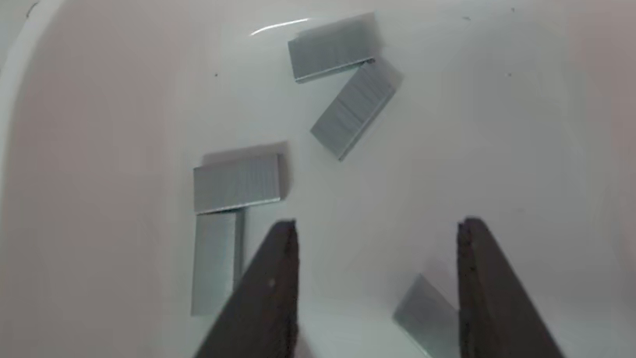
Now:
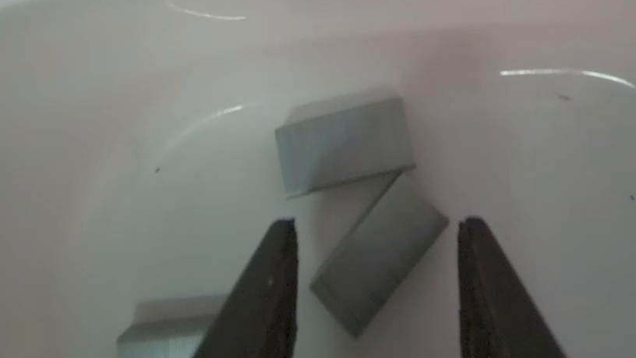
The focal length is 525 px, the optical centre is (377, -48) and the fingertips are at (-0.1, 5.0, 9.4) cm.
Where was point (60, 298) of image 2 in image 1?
[160, 142]
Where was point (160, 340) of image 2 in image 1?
[219, 167]
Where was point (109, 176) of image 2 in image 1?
[187, 75]
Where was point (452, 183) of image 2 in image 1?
[400, 70]
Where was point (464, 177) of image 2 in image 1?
[408, 66]
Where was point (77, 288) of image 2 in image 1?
[169, 139]
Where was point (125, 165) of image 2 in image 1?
[195, 70]
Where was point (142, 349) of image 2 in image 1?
[207, 172]
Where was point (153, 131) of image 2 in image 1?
[213, 46]
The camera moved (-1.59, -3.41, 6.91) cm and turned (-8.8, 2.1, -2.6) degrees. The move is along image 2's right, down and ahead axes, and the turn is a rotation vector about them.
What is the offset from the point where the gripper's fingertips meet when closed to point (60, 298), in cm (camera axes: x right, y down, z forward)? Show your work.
In image 1: (160, 142)
Lens distortion: small
Corrected for the turn = (160, 142) rotated by (8.8, -2.1, 2.6) degrees = (140, 47)
Disparity in y = 47 − 298 = -251 px
Pixels from centre = 47 − (-48) = 95 px
Depth = (focal length × move down − pixels from centre × move ahead) ÷ disparity = (525 × (-3.41) − 95 × 6.91) ÷ (-251) = (-1790.25 − 656.45) ÷ (-251) = -2446.7 ÷ (-251) = 9.7 cm
Right of the camera ≈ -5.9 cm
Down from the camera ≈ 6.0 cm
Offset = (right, down, depth) − fingertips = (-5.9, 6.0, 9.7) − (-0.1, 5.0, 9.4) = (-5.8, 1.0, 0.3) cm
Would the fingertips close on that exact spot? no
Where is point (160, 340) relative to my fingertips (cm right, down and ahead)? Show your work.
In image 1: (219, 167)
Lens distortion: small
Corrected for the turn = (219, 167) rotated by (8.8, -2.1, 2.6) degrees = (198, 72)
Disparity in y = 72 − 340 = -268 px
Pixels from centre = 72 − (-48) = 120 px
Depth = (focal length × move down − pixels from centre × move ahead) ÷ disparity = (525 × (-3.41) − 120 × 6.91) ÷ (-268) = (-1790.25 − 829.2) ÷ (-268) = -2619.45 ÷ (-268) = 9.8 cm
Right of the camera ≈ -4.1 cm
Down from the camera ≈ 6.8 cm
Offset = (right, down, depth) − fingertips = (-4.1, 6.8, 9.8) − (-0.1, 5.0, 9.4) = (-4.0, 1.8, 0.4) cm
Would the fingertips close on that exact spot? maybe
